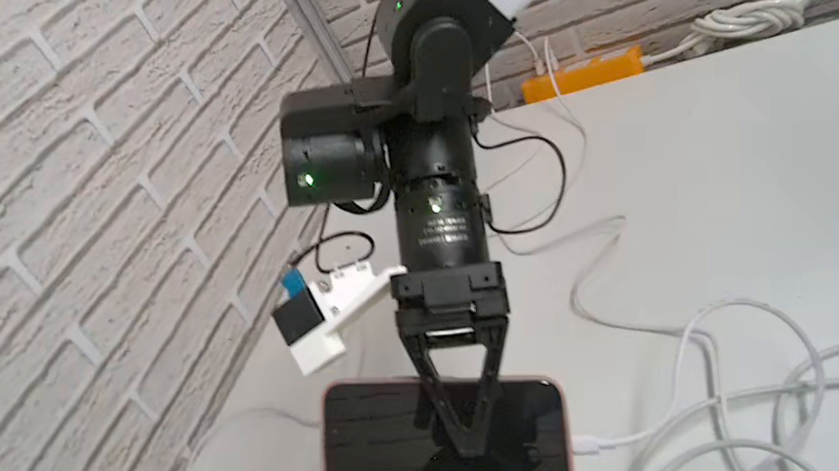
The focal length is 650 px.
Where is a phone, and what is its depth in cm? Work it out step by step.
Location: (391, 461)
Edges: (324, 445), (568, 447)
Size in pixels = sqrt((568 - 324)**2 + (447 - 445)**2) = 244 px
Real size ~ 14.8 cm
Depth = focal length * real size / size in pixels = 650 * 14.8 / 244 = 39.4 cm
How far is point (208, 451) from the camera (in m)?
0.692
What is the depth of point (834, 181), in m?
0.545
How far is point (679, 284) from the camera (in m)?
0.544
